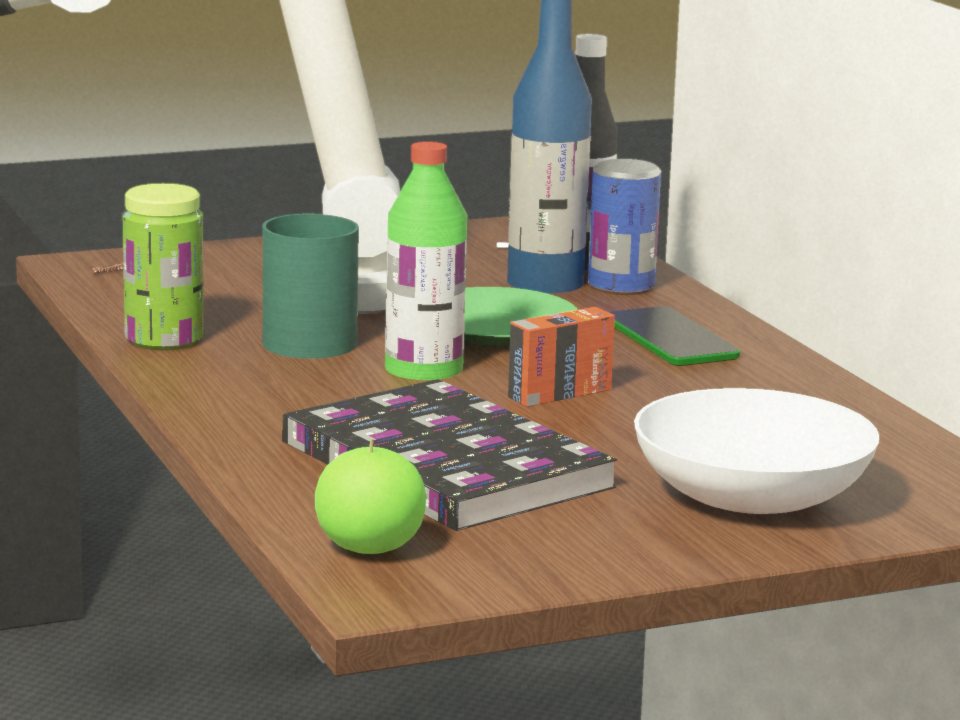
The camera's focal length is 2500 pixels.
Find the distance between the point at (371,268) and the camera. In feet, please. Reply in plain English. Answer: Around 7.7 feet.
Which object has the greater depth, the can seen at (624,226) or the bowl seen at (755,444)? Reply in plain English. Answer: Farther: the can
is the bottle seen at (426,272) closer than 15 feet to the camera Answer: Yes
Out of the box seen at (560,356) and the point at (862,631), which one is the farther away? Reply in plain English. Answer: The point at (862,631).
